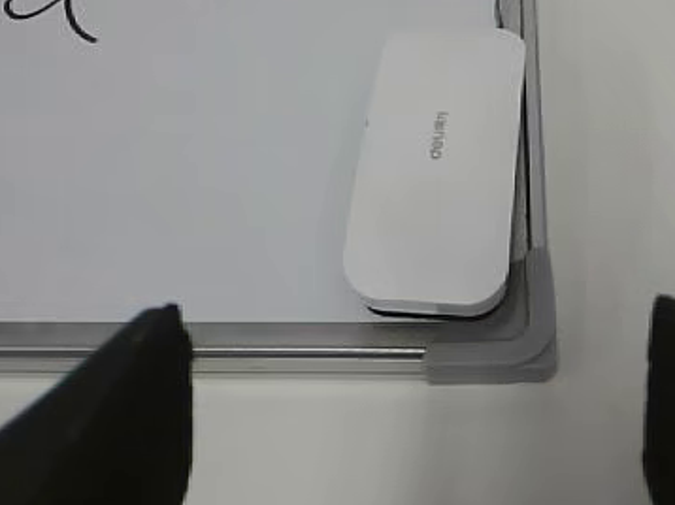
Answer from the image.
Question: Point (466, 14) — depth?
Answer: 39.9 cm

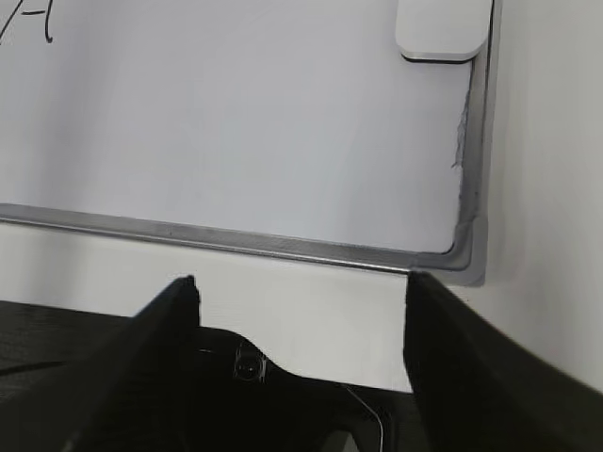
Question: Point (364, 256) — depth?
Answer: 31.6 cm

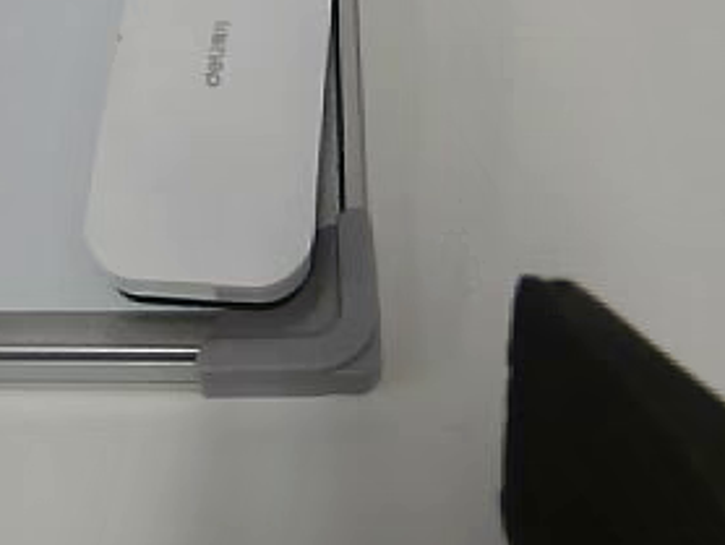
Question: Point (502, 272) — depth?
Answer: 34.7 cm

